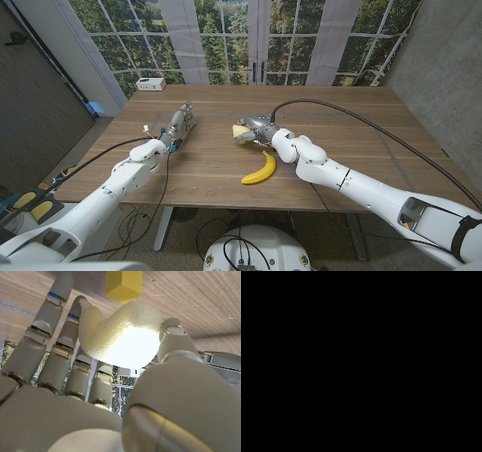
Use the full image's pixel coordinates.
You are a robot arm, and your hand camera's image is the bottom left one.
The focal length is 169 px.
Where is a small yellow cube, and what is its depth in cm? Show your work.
Pixel: (125, 277)
Edge pixels: (106, 279), (142, 279)
Size in pixels = 142 - 106 = 36 px
True size ≈ 3.3 cm
Distance = focal length · true size / size in pixels = 169 · 3.3 / 36 = 15.5 cm
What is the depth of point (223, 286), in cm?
17.4
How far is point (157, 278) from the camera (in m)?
0.170
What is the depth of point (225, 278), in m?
0.161
